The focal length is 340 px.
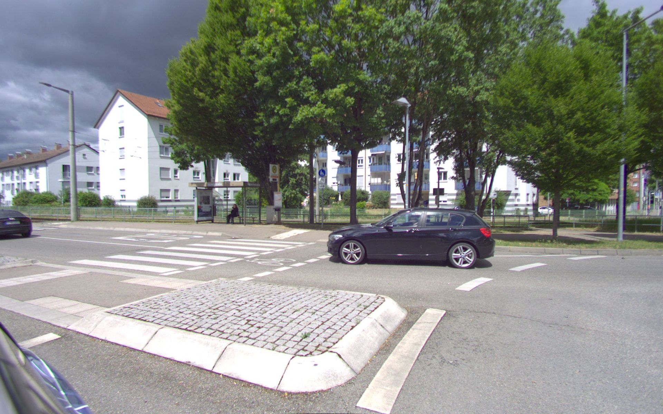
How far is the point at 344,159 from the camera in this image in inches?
2145

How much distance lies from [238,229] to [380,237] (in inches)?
413

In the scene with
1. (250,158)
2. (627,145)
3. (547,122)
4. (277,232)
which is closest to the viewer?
(627,145)

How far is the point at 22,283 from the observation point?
6.39 m

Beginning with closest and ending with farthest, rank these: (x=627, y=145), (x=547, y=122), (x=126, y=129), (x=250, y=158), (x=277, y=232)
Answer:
(x=627, y=145), (x=547, y=122), (x=277, y=232), (x=250, y=158), (x=126, y=129)

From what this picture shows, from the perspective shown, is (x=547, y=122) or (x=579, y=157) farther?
(x=547, y=122)

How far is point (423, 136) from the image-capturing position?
56.5ft

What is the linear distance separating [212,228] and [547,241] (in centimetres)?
1513

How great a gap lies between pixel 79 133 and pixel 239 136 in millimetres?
14299

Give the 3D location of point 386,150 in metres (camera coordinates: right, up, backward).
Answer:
(8.29, 7.39, -47.48)

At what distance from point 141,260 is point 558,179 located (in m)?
13.4

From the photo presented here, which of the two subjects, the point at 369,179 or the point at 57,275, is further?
the point at 369,179

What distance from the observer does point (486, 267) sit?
8255mm

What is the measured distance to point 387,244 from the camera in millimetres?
8542

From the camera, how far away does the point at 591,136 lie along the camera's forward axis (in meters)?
10.5

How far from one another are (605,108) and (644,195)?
48.4 m

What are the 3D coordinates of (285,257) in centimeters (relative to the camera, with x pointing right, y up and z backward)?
(-114, -141, -956)

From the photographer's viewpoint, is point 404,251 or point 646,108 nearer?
point 404,251

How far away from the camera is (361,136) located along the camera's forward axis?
732 inches

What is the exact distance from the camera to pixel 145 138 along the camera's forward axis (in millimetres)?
42444

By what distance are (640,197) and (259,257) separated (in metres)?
56.3

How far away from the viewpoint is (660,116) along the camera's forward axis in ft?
45.7

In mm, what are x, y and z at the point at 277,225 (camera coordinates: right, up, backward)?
(-2730, -1056, -19256)
